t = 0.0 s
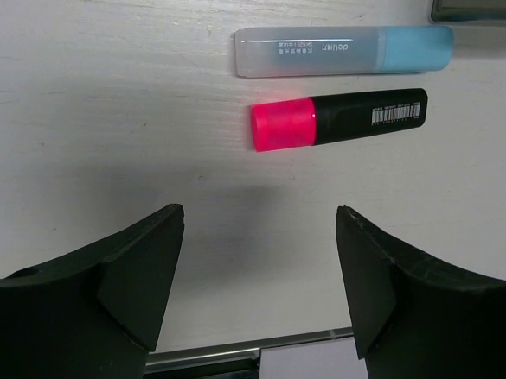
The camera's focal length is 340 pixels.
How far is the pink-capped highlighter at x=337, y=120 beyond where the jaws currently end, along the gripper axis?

about 59 mm

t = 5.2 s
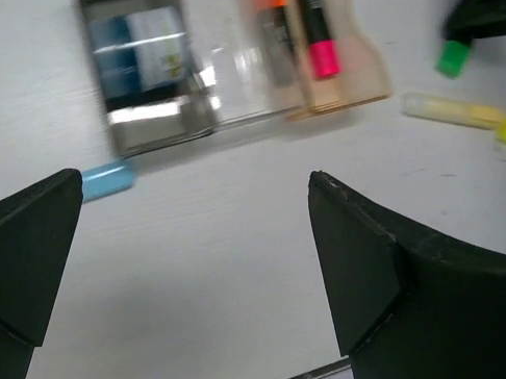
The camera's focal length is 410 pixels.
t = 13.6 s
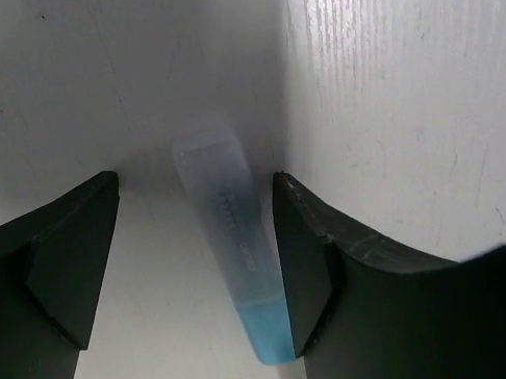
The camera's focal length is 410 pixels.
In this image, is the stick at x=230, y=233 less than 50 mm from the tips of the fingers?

yes

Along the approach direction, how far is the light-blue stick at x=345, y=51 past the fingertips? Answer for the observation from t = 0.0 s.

about 76 mm

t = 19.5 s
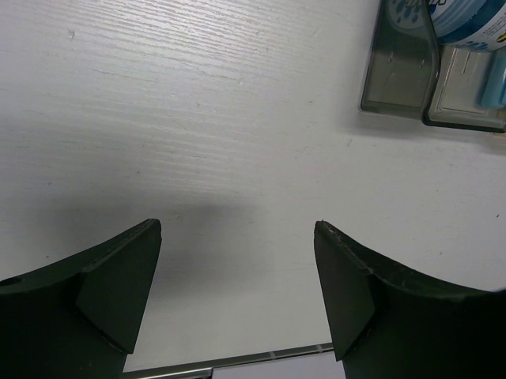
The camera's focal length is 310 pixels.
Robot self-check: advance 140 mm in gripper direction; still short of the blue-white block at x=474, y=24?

no

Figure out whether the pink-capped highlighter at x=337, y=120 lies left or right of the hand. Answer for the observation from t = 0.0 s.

right

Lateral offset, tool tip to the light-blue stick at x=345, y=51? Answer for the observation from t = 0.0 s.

right 43 mm

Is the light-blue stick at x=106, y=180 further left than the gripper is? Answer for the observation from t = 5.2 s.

yes

